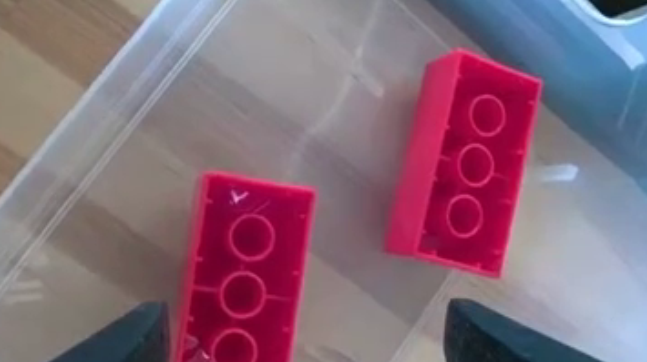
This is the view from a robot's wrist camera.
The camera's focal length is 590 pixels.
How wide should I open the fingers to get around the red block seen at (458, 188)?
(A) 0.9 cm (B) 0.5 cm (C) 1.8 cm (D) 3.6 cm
(D)
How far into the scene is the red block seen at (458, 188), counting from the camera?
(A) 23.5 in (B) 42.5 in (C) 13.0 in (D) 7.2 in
(D)
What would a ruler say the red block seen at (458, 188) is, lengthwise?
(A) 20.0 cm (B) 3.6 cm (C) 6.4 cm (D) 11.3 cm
(C)
